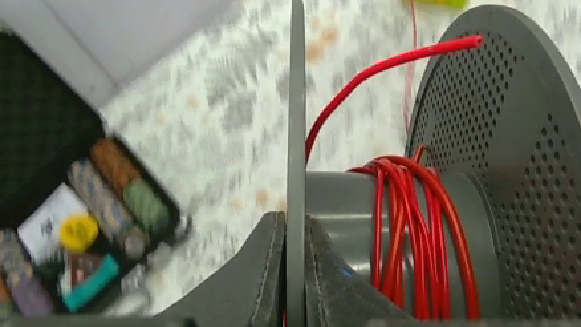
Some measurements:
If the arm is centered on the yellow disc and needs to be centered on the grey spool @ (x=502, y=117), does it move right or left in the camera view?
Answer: Right
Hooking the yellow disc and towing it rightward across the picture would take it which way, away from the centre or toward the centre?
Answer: Toward the centre
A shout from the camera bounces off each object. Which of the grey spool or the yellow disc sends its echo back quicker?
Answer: The grey spool
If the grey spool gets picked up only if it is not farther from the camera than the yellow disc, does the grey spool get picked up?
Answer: Yes
